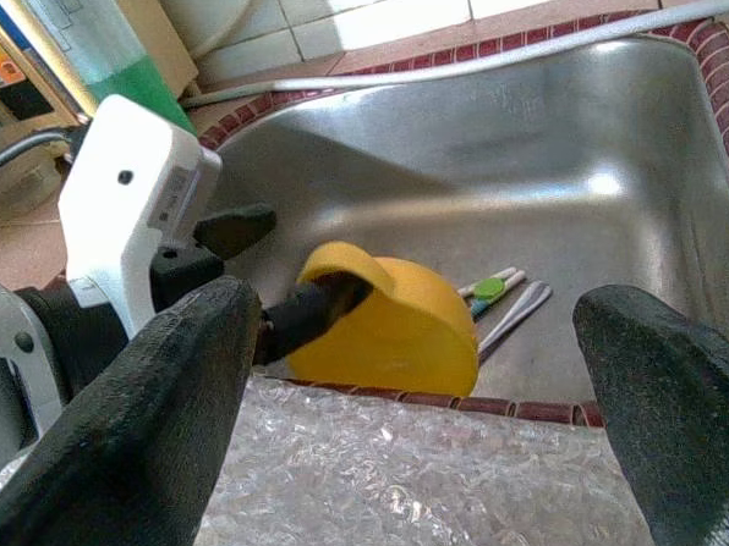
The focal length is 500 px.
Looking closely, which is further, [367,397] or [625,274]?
[625,274]

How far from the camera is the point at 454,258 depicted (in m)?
0.446

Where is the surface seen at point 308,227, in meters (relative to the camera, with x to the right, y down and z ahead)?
(-0.059, -0.048, 0.528)

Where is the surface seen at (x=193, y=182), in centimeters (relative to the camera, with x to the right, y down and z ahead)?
(-6.0, -3.1, 17.2)

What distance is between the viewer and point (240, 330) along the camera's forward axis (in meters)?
0.090

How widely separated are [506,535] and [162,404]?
102mm

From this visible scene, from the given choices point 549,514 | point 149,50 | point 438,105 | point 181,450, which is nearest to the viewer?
point 181,450

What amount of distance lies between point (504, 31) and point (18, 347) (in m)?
0.402

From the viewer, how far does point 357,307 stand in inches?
9.52

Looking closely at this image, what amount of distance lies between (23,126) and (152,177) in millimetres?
434

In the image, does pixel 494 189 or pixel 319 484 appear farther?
pixel 494 189

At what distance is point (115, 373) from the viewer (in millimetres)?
65

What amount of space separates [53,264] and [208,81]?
0.988 feet

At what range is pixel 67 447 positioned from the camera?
2.19 inches

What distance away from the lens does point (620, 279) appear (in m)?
0.360

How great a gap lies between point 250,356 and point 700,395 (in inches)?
2.96

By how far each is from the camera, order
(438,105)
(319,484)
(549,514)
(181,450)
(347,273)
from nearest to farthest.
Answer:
(181,450)
(549,514)
(319,484)
(347,273)
(438,105)

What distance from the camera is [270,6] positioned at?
504 mm

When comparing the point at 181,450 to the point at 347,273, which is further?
the point at 347,273

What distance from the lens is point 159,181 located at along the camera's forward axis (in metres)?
0.160

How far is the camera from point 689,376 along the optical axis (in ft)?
0.213

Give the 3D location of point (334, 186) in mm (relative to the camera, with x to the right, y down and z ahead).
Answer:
(-31, -90, 514)

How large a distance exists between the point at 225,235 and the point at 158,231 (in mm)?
87
